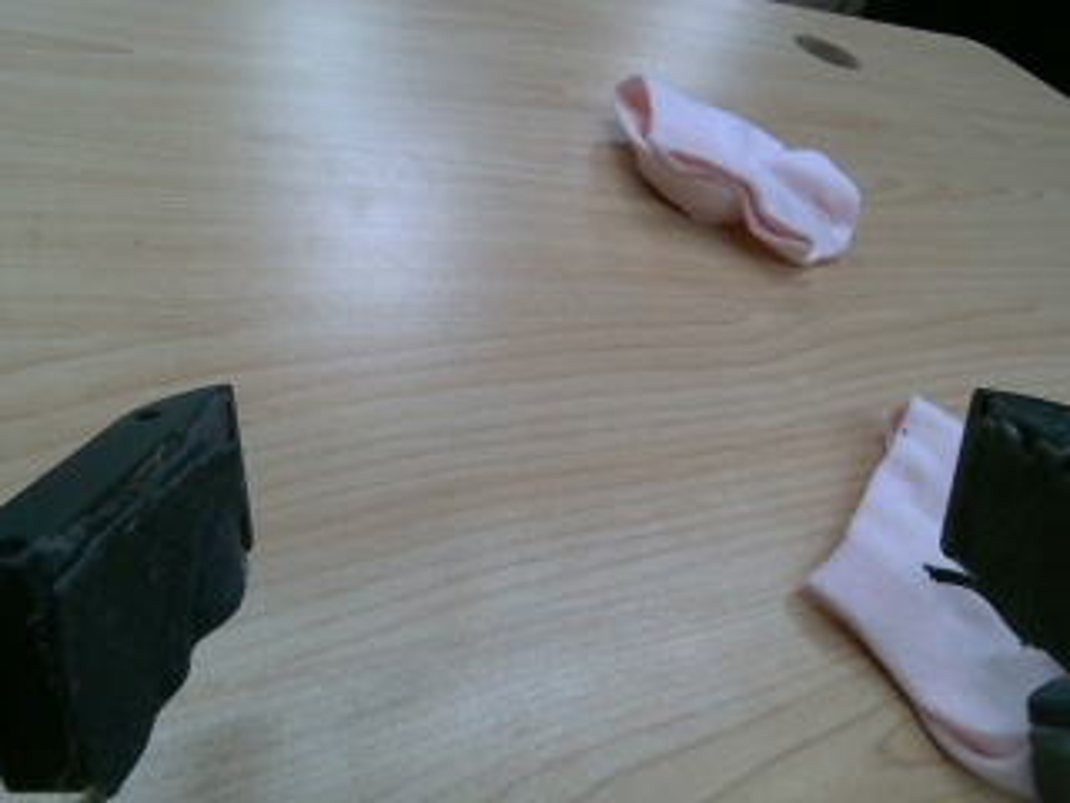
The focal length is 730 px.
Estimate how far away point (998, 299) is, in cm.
30.3
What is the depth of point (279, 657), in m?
0.129
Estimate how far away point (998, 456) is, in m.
0.080
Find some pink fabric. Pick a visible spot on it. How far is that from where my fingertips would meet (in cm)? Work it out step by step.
Where the fingertips would meet: pixel (583, 450), depth ≈ 11.4 cm
Pink fabric: pixel (717, 165), depth ≈ 25.6 cm
Ahead = object depth - fingertip depth = 25.6 - 11.4 = 14.2 cm
Right of the fingertips ≈ 5.9 cm
Down from the fingertips ≈ -9.1 cm
Total distance = √(ahead² + right² + down²) = √(14.2² + 5.9² + (-9.1)²) = 17.9 cm
